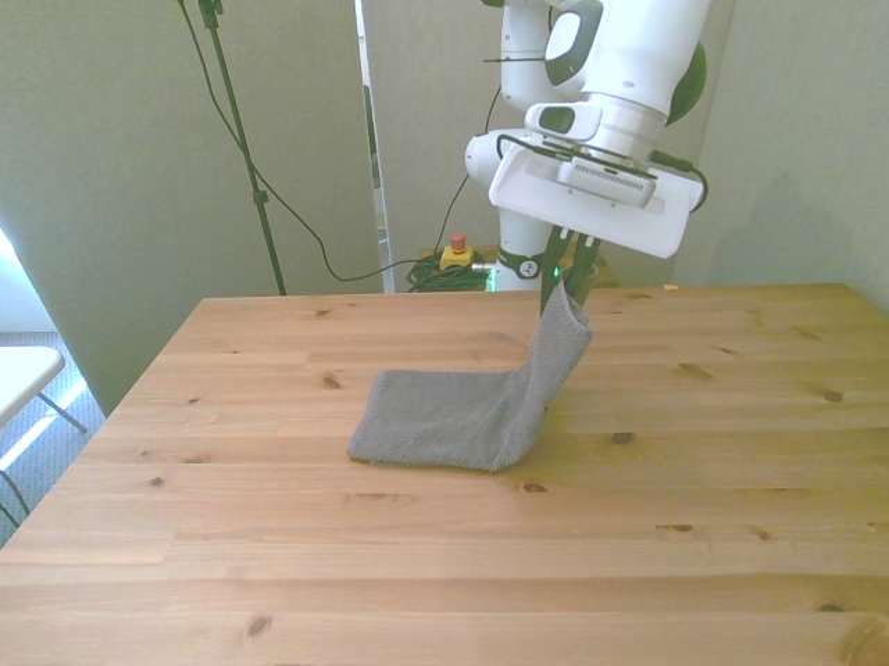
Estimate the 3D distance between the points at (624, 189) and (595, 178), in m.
0.031
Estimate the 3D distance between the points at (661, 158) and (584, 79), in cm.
10.9
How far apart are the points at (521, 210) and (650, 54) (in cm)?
17.4
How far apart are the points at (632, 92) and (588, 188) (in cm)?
9.3
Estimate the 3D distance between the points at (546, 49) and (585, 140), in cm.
15.3
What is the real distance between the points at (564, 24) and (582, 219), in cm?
19.8
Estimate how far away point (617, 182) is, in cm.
52.7
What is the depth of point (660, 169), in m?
0.532
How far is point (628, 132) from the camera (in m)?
0.489
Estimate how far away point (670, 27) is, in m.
0.460
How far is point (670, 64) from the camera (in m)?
0.473
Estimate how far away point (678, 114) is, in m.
0.588
